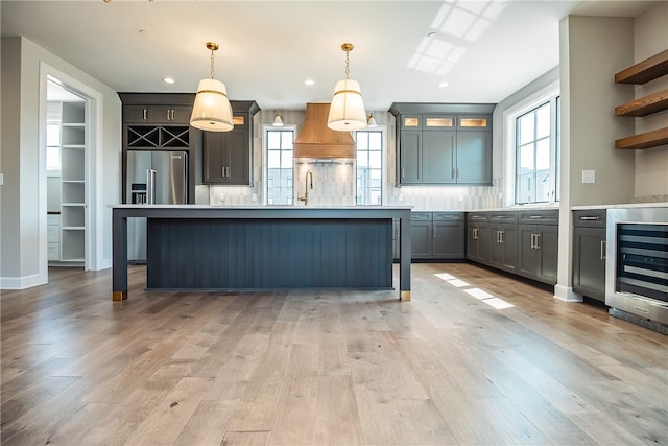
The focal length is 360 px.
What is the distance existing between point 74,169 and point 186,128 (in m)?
1.80

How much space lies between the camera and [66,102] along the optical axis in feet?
18.0

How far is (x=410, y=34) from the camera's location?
145 inches

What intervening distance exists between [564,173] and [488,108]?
319 cm

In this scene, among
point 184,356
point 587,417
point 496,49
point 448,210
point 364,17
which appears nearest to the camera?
point 587,417

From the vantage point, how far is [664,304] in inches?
91.7

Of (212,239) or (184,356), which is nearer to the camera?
(184,356)

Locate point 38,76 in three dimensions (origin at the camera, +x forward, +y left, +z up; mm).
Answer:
(4023, 3350, 1654)

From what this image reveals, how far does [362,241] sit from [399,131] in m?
3.23

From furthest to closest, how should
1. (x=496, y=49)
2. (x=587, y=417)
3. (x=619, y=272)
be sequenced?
(x=496, y=49) → (x=619, y=272) → (x=587, y=417)

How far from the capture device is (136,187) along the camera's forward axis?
221 inches

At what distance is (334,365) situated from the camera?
180 centimetres

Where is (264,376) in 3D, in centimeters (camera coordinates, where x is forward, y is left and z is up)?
(166, 33, -72)

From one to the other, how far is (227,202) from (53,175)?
2747mm

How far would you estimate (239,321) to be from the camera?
258 centimetres

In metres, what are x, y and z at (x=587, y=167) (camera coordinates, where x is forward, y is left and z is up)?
(3.23, -2.30, 0.50)

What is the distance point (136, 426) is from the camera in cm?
125

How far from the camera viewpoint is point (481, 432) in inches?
48.1

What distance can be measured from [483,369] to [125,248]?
3158mm

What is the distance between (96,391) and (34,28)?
400 centimetres

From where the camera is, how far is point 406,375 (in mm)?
1680

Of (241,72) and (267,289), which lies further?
(241,72)

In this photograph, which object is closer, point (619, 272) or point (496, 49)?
point (619, 272)
